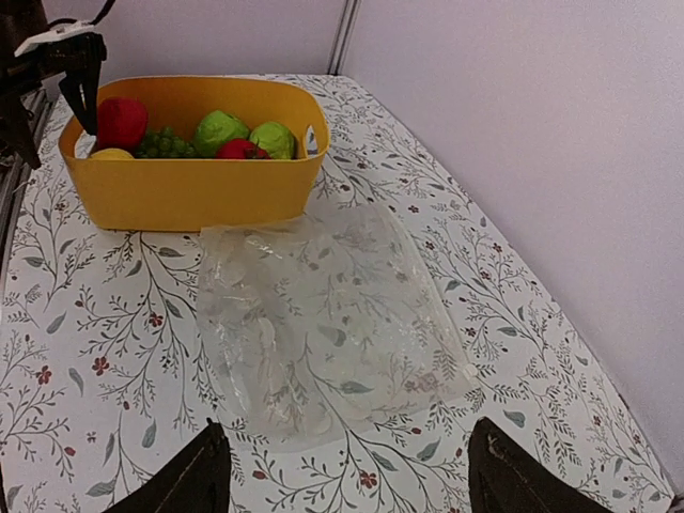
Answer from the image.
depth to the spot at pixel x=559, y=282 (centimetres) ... 49
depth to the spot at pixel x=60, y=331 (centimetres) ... 28
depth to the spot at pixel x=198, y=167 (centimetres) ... 33
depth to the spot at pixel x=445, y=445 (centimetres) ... 31
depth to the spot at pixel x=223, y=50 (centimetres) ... 73
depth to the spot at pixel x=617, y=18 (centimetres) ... 31
